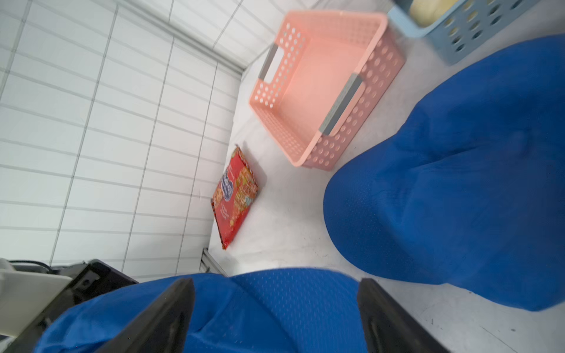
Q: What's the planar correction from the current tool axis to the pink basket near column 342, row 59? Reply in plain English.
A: Needs 0.130 m right and 0.107 m up to point at the pink basket near column 342, row 59.
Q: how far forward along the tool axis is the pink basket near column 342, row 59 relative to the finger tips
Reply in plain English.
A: Still 0.383 m.
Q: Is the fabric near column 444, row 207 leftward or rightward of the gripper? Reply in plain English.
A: I'd say right.
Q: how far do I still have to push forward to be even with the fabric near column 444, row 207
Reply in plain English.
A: Around 0.065 m to go.
